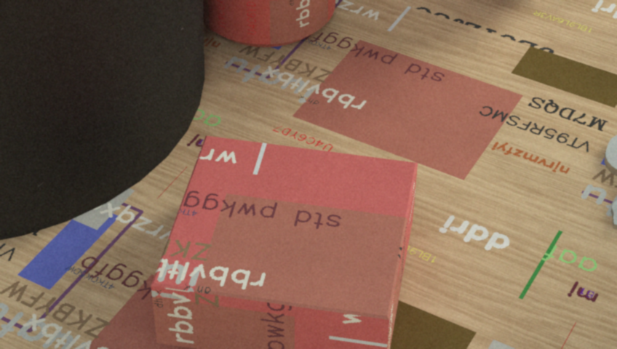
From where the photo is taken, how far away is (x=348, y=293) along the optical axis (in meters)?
0.428

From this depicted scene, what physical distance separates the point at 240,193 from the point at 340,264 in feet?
0.157

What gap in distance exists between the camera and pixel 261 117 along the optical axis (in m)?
0.538

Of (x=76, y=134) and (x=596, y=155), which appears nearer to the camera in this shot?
(x=76, y=134)

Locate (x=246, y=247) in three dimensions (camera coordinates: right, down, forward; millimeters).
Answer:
(-21, 24, 443)

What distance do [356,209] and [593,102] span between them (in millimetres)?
142

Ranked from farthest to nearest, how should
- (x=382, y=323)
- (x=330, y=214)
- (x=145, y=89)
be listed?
1. (x=145, y=89)
2. (x=330, y=214)
3. (x=382, y=323)

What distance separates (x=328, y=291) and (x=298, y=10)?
167mm

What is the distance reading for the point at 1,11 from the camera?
1.378 ft

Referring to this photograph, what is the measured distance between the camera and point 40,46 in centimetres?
43.6

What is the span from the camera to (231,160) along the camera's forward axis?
474 millimetres

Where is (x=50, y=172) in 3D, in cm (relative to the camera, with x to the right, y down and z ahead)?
(-9.2, -0.1, 47.4)

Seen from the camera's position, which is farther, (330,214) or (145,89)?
(145,89)

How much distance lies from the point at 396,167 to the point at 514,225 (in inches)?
2.14

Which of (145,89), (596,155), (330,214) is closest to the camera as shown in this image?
(330,214)

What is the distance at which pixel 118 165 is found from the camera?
0.495 m

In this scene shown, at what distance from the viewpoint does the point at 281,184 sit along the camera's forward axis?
465mm

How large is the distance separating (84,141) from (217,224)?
0.062 m

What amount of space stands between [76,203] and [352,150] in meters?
0.110

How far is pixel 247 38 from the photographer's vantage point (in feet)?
1.847

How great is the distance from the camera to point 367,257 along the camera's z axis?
0.440 metres

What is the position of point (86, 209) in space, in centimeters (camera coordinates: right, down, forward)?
(-8.3, 1.3, 49.6)
